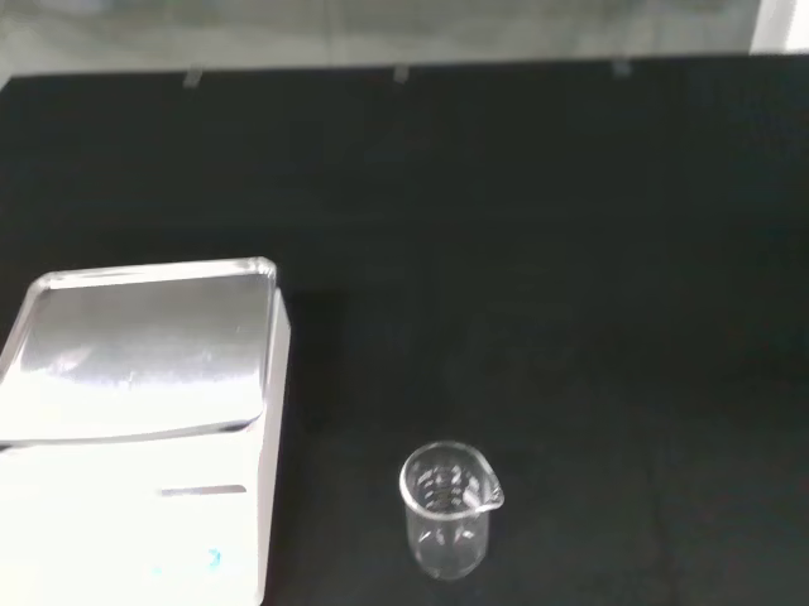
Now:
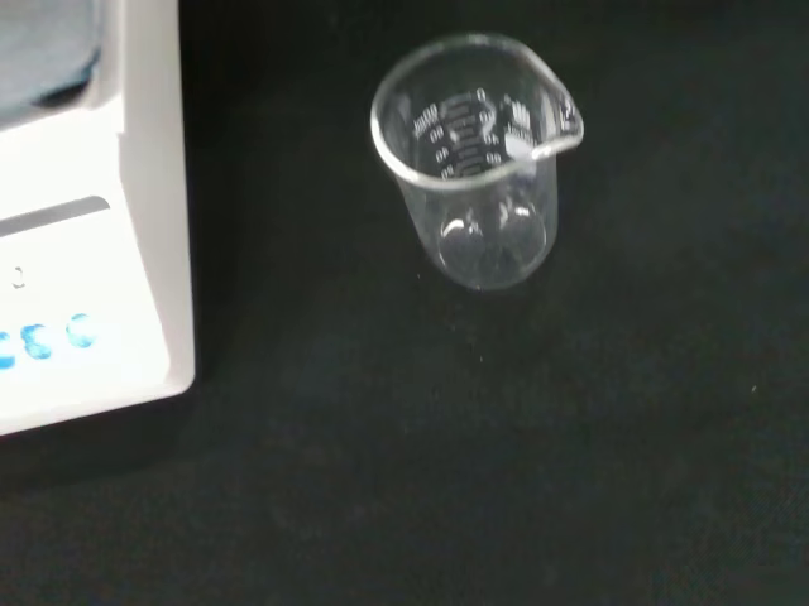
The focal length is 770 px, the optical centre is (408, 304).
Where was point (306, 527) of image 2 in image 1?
out of view
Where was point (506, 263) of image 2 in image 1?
[455, 564]
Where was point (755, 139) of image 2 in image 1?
[598, 519]
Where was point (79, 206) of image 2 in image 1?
[230, 488]
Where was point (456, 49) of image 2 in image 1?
[447, 446]
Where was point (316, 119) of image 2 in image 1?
[358, 457]
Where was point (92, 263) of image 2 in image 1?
[229, 521]
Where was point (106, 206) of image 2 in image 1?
[245, 491]
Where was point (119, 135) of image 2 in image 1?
[259, 453]
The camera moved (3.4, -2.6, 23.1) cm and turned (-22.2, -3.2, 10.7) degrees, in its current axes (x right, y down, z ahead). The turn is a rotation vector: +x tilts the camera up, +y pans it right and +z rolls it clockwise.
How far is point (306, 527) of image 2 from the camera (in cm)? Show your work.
Match in image 1: out of view, so can't triangulate
Depth by eye ~ 25.6 cm
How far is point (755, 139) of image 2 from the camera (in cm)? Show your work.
Match in image 1: (598, 519)
Lens distortion: small
Without the rotation = (598, 519) rotated by (22.2, 3.2, -10.7) degrees = (648, 175)
Disparity in x = 648 - 755 = -107 px
Pixels from centre = 648 - 408 = 240 px
Depth = (focal length * move right - pixels from centre * move ahead) / disparity = (770 * 3.4 - 240 * 23.1) / (-107) = (2618 - 5544) / (-107) = -2926 / (-107) = 27.3 cm
